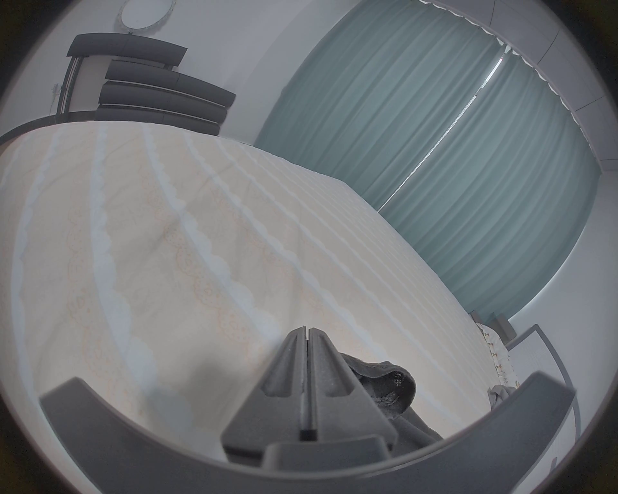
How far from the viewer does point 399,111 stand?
1.017 meters

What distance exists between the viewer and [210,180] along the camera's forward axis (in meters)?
0.195

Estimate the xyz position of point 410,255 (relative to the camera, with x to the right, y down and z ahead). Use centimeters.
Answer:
(48.5, 4.3, 71.1)

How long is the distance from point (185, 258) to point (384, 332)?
0.225 metres

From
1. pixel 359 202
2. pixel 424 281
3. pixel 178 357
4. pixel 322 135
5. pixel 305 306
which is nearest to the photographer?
pixel 178 357

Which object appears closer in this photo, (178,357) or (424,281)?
(178,357)

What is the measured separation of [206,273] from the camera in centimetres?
11.1

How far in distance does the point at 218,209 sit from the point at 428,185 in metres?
1.452

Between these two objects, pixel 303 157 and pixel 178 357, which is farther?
pixel 303 157

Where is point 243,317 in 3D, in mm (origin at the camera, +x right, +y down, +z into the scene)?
(-44, 49, 106)

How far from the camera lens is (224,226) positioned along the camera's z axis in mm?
156

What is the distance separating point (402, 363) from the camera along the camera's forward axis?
0.161 metres

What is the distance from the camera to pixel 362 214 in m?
0.640

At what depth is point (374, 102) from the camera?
3.570 feet

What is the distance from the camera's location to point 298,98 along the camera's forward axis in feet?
4.581

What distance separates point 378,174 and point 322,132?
0.671m

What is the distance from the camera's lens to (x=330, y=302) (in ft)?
0.555

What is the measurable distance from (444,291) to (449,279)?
2.054ft

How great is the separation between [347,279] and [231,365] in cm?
17.7

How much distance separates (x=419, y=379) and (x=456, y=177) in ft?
4.784

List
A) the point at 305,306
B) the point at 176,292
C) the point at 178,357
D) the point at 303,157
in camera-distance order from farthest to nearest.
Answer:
1. the point at 303,157
2. the point at 305,306
3. the point at 176,292
4. the point at 178,357

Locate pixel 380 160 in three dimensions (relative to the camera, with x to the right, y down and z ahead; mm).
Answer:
(595, -710, 1216)

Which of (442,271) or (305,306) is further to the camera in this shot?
(442,271)
